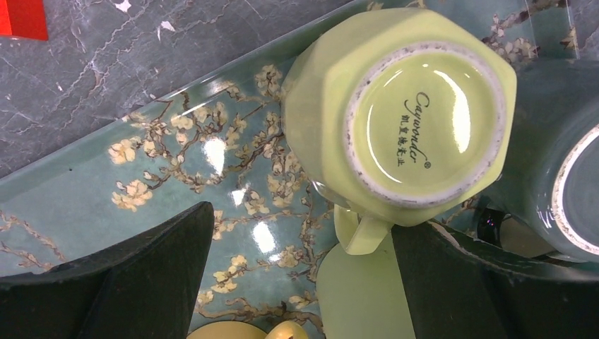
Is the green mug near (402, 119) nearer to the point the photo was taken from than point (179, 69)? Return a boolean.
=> true
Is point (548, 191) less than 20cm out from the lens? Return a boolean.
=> true
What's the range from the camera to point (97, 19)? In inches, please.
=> 7in
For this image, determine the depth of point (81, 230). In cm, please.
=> 20cm
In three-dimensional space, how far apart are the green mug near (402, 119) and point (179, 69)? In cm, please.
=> 15cm
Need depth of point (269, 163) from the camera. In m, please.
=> 0.20m
